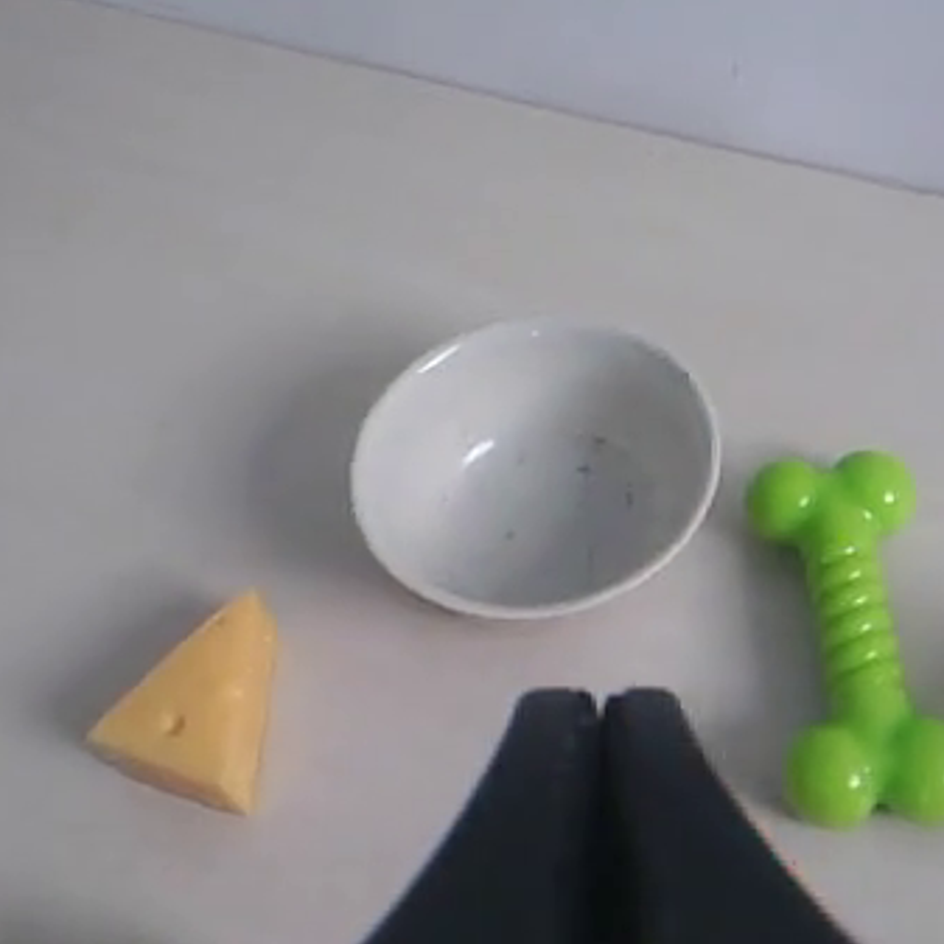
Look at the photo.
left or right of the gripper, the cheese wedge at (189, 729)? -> left
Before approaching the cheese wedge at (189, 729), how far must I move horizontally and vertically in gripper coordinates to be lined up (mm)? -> left: 125, down: 177
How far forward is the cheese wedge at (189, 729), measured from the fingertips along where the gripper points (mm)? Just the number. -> 279
